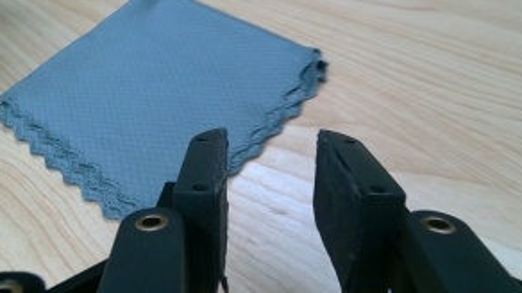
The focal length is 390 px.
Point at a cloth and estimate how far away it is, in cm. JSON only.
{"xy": [176, 72], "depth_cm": 20.3}
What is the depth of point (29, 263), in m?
0.146
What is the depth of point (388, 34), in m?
0.204
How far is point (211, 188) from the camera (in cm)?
7.6
